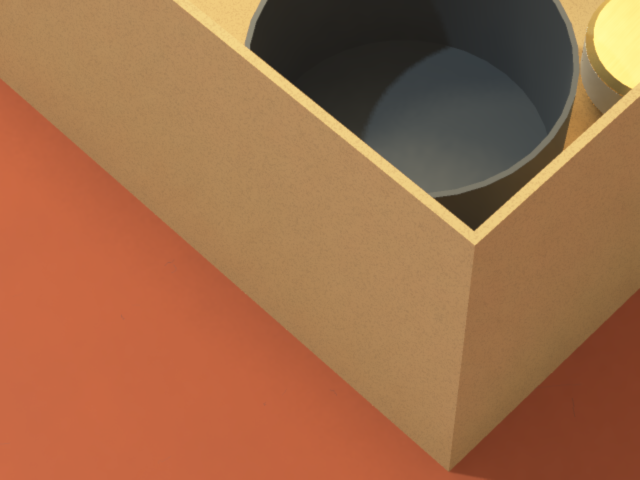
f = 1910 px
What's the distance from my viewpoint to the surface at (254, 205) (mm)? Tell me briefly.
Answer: About 915 millimeters.
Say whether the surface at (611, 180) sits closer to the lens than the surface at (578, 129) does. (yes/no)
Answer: Yes
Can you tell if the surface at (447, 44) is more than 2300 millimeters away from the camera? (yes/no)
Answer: No
